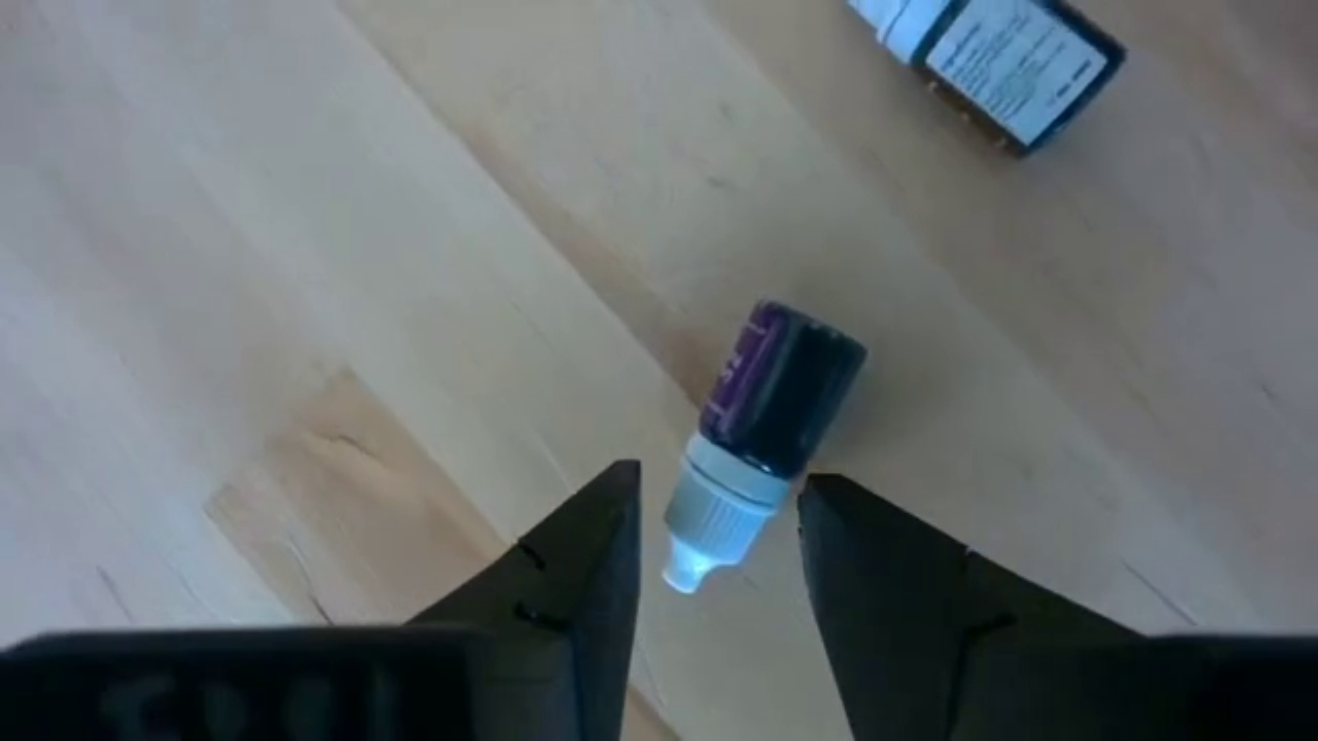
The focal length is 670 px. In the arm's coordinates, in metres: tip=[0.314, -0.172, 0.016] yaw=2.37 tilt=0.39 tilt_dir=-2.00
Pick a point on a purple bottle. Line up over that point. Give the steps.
Purple bottle: at (767, 420)
Spot straight below the gripper: (726, 494)
Offset right in the picture ≈ 0.007 m
Offset up in the picture ≈ 0.013 m
Picture right, in the arm's axes = (cos(yaw), sin(yaw)) = (cos(2.37), sin(2.37)) = (-0.717, 0.697)
Picture up, in the arm's axes = (-sin(yaw), cos(yaw)) = (-0.697, -0.717)
Move = offset right * picture right + offset up * picture up = 0.007 * (-0.717, 0.697) + 0.013 * (-0.697, -0.717) = (-0.014, -0.004) m
Target = tip + move = (0.314, -0.172) + (-0.014, -0.004) = (0.300, -0.176) m
Distance to move = sqrt((-0.014)^2 + (-0.004)^2) = 0.015 m
Already lined up (within 0.02 m)? 0.015 < 0.02, so yes
